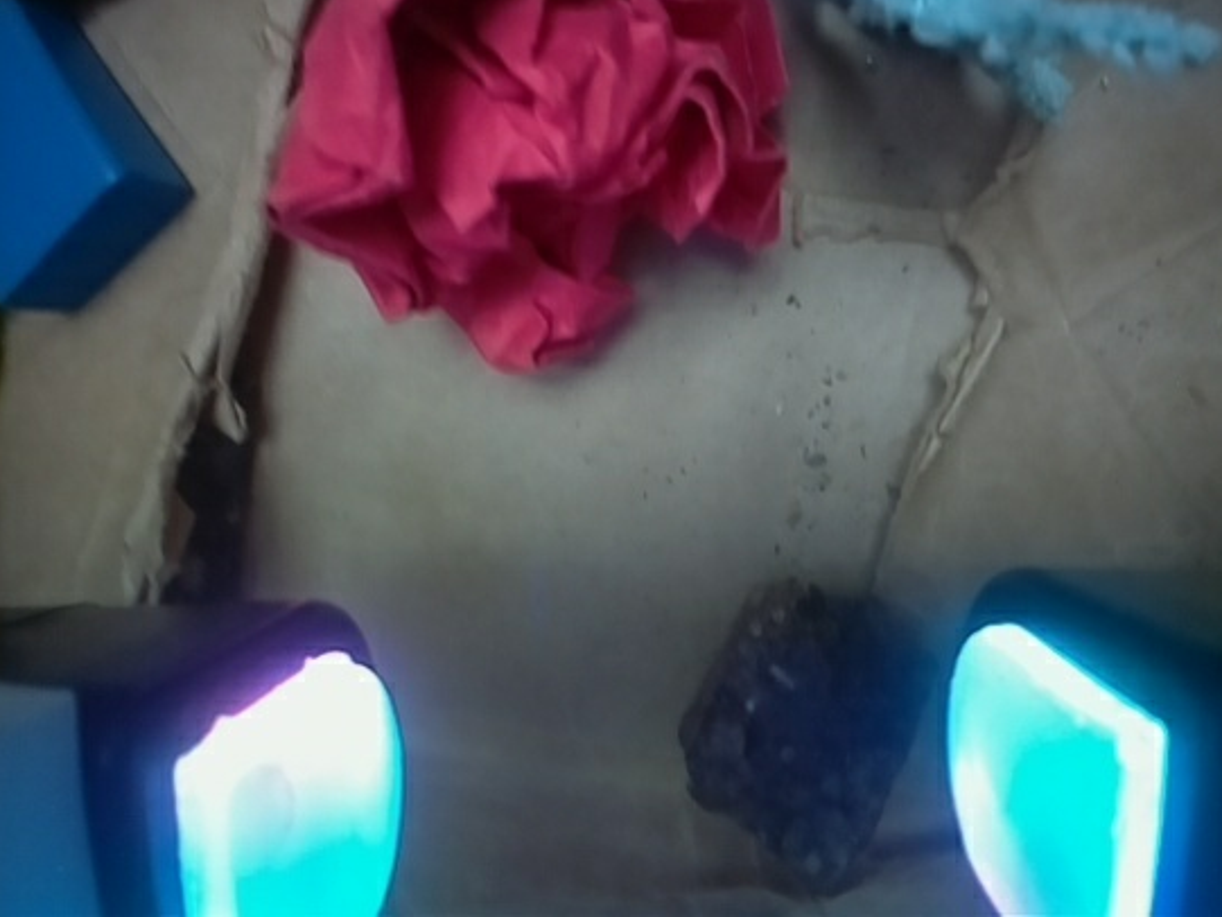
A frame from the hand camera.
(1) is the rock thinner than 0.07 m across
A) No
B) Yes
Solution: B
(2) What is the Euclidean distance between the red crumpled paper ball at (543, 116) and the rock at (807, 735)?
A) 0.083 m
B) 0.049 m
Solution: A
(3) closer one? the red crumpled paper ball / the rock
A) the red crumpled paper ball
B) the rock
Solution: A
